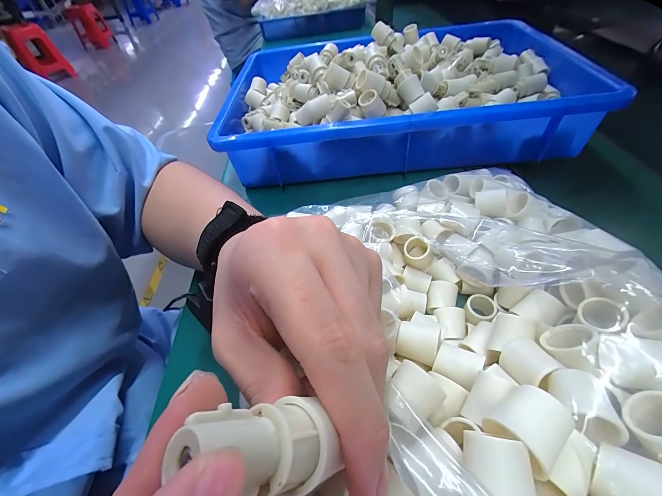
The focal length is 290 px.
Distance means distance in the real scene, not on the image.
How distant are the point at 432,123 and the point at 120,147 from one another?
0.289 meters

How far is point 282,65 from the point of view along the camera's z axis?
0.494 meters

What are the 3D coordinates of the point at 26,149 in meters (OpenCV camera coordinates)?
(-0.196, -0.063, 0.188)

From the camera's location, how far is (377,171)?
1.153ft

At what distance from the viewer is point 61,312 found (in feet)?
0.668

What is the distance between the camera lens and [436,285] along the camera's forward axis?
0.231 meters

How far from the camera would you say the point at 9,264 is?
0.172 m

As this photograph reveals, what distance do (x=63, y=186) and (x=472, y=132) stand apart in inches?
14.22

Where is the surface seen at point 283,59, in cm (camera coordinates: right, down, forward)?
(-8.0, -31.8, 49.1)

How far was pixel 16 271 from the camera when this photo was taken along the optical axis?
0.574 ft

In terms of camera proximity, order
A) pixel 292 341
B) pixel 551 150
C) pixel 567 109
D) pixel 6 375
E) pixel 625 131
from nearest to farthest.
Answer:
pixel 292 341
pixel 6 375
pixel 567 109
pixel 551 150
pixel 625 131

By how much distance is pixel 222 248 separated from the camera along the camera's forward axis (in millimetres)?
176

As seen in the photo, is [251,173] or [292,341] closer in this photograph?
[292,341]

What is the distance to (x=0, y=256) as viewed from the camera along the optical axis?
16.9 centimetres

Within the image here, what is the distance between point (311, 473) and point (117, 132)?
0.299m

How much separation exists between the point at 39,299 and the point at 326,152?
0.268 m

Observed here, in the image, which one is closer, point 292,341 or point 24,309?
point 292,341

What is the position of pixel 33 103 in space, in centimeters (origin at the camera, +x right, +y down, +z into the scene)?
(-20.9, -10.1, 20.4)

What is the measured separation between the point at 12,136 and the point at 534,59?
543 millimetres

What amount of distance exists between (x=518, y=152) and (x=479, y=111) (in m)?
0.095

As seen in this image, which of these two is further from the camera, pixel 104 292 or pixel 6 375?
pixel 104 292

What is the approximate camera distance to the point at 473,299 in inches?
8.67

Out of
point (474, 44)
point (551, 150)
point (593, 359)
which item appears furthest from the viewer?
point (474, 44)
